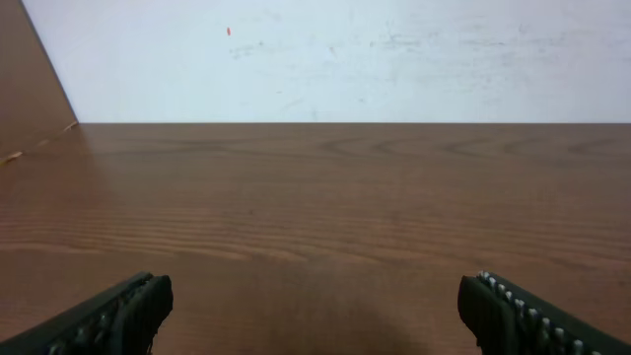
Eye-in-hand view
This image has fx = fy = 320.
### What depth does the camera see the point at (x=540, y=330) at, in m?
0.064 m

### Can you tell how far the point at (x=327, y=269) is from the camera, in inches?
12.2 in

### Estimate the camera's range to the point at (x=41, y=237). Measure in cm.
36.0 cm

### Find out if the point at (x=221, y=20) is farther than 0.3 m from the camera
yes

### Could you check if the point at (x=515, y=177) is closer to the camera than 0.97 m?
yes

